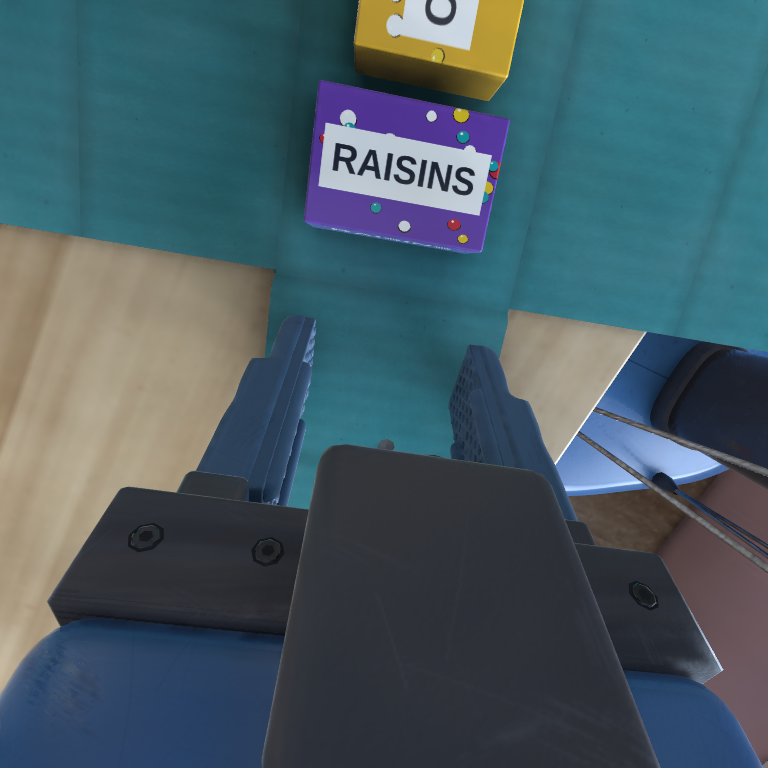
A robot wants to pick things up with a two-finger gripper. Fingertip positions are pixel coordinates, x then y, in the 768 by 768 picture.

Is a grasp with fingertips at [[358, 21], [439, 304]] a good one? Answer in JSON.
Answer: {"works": false, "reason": "blocked"}

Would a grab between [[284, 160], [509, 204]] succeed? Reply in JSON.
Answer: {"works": true}

